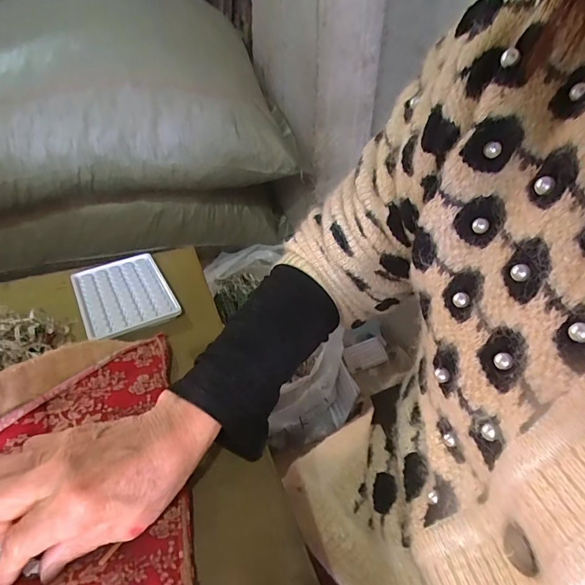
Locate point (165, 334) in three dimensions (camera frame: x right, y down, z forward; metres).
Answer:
(-0.133, 0.044, 0.430)

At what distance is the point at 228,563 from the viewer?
0.885 feet

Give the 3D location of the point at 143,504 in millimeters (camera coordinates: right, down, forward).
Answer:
(-91, 129, 251)

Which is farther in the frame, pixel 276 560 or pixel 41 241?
pixel 41 241

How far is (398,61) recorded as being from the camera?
1.170 metres

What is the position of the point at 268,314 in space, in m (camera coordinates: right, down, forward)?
(-0.021, 0.019, 0.348)

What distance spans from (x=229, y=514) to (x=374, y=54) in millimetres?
1345

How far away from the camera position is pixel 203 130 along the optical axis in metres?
1.293

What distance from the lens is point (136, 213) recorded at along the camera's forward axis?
1330 millimetres

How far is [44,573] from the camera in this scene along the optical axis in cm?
24.8

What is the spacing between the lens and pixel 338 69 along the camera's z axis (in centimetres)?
125.1

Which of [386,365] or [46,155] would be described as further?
[386,365]

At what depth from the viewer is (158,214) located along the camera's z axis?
138.6cm

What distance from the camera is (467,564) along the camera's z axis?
199 millimetres

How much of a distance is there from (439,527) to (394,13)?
1.340 m

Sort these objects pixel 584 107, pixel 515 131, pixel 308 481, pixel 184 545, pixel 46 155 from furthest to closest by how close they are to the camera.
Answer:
pixel 46 155
pixel 308 481
pixel 184 545
pixel 515 131
pixel 584 107

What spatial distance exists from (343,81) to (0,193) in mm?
992

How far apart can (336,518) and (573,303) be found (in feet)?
0.907

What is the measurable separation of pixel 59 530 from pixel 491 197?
11.55 inches

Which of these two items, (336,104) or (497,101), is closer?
(497,101)

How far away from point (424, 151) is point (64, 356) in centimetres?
33.3

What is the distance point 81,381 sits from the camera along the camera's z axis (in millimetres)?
357

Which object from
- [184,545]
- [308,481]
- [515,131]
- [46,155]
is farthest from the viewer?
[46,155]
